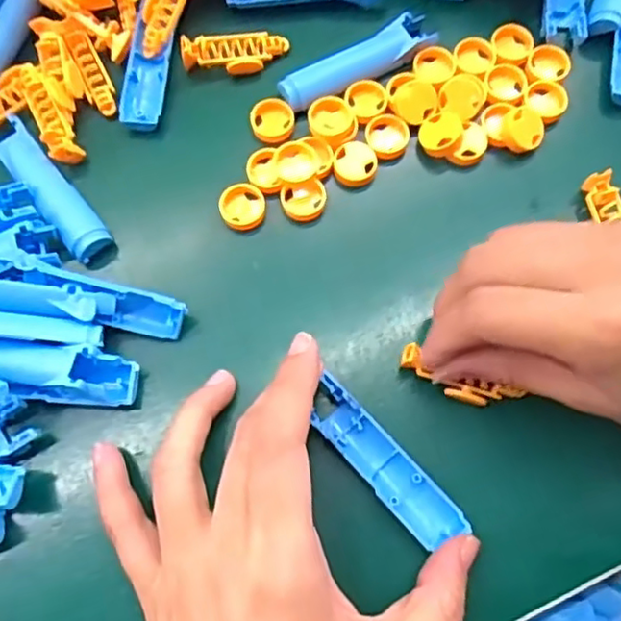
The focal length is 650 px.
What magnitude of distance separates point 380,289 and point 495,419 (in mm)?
71

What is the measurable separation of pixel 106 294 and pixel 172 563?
10.4cm

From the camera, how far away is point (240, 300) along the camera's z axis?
276mm

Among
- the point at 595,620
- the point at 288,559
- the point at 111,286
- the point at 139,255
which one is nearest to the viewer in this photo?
the point at 288,559

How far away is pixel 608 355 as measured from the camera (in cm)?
19.3

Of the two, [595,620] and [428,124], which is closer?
[428,124]

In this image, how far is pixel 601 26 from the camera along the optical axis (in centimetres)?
29.6

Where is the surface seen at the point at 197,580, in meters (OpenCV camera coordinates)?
(-0.035, 0.084, 0.202)

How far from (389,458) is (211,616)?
0.086 metres

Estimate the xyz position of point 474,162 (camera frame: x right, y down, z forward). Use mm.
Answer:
(72, -65, 286)

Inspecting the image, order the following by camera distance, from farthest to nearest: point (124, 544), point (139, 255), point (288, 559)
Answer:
point (139, 255), point (124, 544), point (288, 559)

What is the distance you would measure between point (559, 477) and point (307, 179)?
0.157m

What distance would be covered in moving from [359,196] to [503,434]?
0.389 feet

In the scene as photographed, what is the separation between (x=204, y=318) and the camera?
27.4cm

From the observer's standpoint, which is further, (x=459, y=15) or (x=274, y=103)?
(x=459, y=15)

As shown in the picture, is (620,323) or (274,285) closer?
(620,323)

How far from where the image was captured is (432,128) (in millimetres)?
285

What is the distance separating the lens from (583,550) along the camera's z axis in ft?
0.783

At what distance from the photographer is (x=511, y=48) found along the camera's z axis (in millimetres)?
308

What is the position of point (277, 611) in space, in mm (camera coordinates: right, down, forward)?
(-9, 86, 185)

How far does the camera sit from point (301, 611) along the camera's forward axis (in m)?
0.187

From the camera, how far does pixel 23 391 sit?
0.815 ft

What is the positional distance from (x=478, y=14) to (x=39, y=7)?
0.212m
